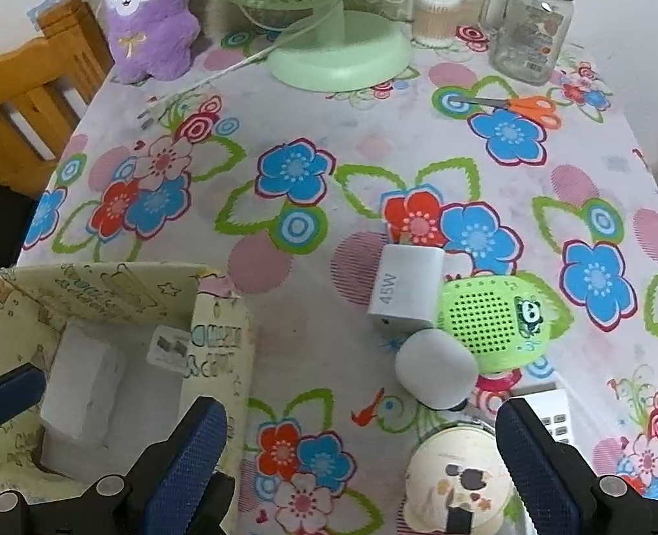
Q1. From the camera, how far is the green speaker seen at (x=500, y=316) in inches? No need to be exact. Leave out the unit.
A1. 11

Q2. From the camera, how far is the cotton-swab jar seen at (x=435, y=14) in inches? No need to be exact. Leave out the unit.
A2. 16

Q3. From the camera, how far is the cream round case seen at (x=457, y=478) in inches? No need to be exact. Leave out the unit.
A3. 9

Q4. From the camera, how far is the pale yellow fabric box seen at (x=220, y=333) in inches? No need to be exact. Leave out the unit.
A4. 8

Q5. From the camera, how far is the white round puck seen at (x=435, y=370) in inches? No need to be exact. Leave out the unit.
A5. 10

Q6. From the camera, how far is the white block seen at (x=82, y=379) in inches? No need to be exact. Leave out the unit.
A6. 10

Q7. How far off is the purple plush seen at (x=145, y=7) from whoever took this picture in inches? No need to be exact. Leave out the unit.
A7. 15

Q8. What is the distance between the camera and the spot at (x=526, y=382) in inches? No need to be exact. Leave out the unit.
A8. 10

